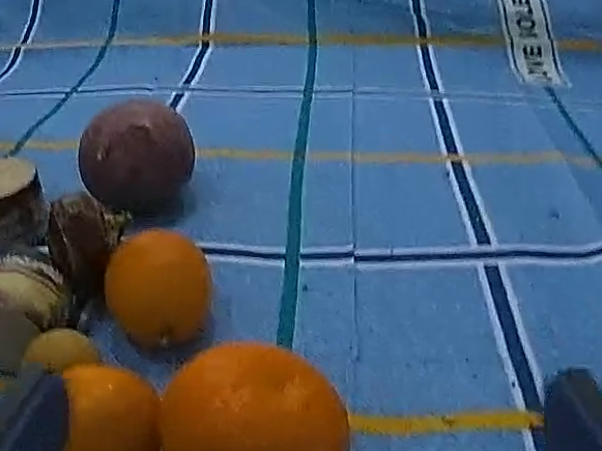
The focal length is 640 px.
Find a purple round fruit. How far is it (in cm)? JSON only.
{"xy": [137, 153], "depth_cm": 24.8}
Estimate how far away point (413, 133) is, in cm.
32.9
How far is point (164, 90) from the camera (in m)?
0.385
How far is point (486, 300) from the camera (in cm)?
21.6
